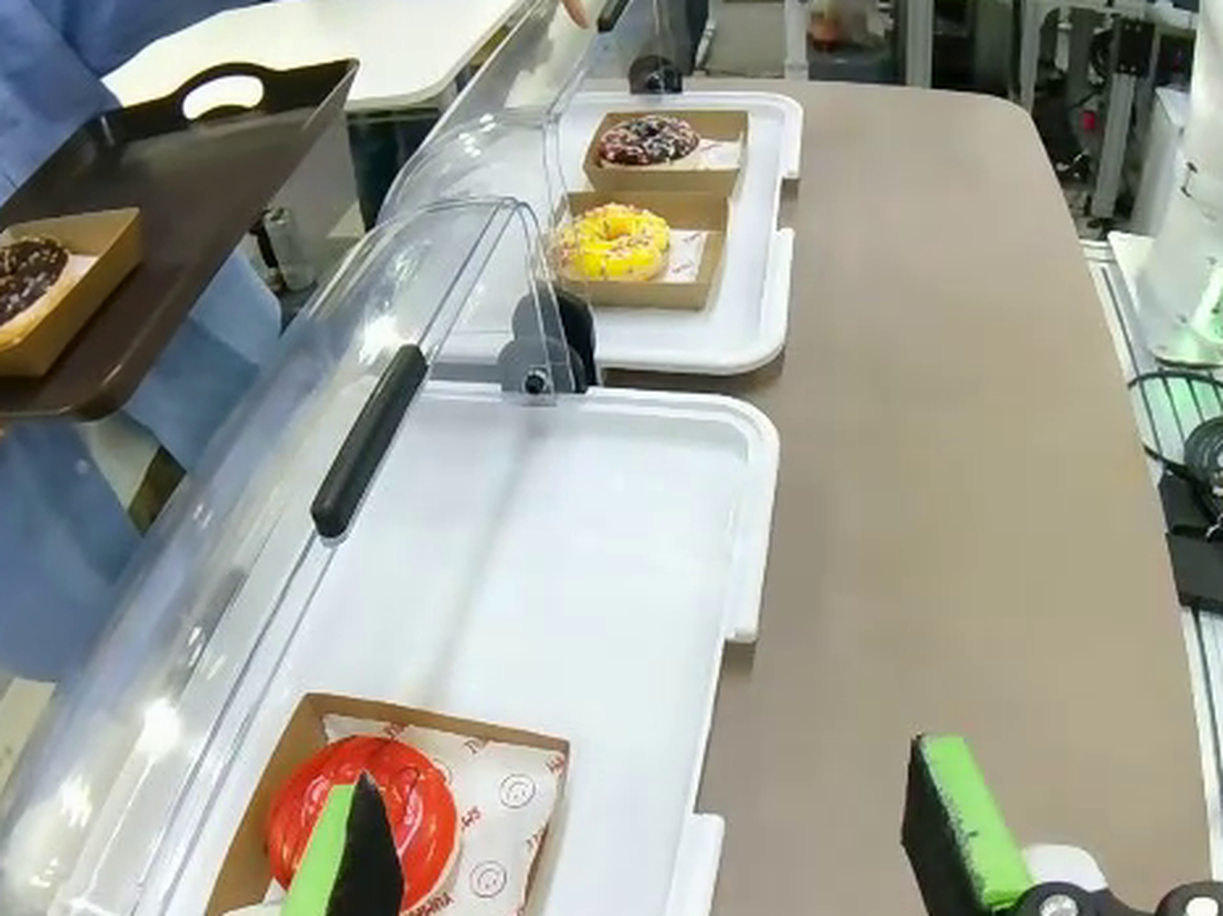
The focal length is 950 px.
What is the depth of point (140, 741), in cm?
30.9
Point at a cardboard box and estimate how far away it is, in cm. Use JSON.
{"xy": [717, 124], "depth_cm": 87.3}
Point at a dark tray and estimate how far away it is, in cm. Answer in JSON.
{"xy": [106, 161], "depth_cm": 56.1}
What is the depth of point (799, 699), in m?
0.471
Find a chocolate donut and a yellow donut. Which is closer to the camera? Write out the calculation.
Chocolate donut: at (654, 137), depth ~ 82.7 cm
Yellow donut: at (612, 242), depth ~ 72.1 cm
Comparison: 72.1 < 82.7
Closer to the camera: yellow donut
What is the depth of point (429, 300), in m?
0.433
